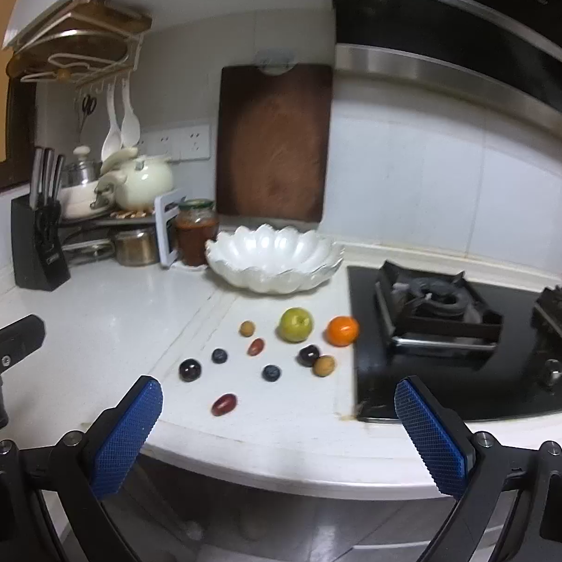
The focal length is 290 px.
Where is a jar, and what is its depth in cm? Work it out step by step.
Location: (195, 223)
Endpoints: (176, 232), (217, 232)
Size in the image = 217 - 176 = 41 px
True size: about 9.2 cm
Depth = focal length * true size / size in the image = 290 * 9.2 / 41 = 65.1 cm
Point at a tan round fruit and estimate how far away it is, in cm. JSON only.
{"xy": [324, 365], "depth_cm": 34.0}
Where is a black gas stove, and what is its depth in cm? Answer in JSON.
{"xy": [495, 353], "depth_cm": 37.0}
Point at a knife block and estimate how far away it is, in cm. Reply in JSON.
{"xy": [40, 267], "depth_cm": 48.5}
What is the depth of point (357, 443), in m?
0.259
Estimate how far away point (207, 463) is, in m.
0.237
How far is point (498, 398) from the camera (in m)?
0.284
